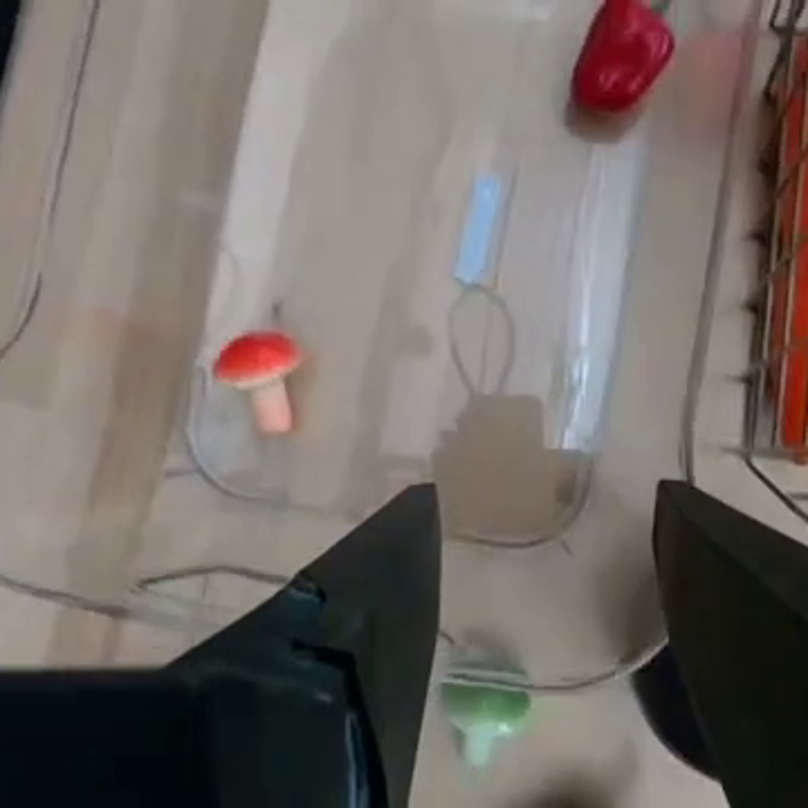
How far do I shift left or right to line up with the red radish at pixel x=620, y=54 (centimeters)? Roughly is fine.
4 to the right
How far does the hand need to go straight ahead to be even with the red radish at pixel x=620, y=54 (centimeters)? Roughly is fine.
17
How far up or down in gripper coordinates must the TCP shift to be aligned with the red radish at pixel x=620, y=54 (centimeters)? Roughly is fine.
8 up
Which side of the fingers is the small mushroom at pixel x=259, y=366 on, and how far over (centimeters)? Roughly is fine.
8 to the left
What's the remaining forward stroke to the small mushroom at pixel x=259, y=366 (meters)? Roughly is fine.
0.13
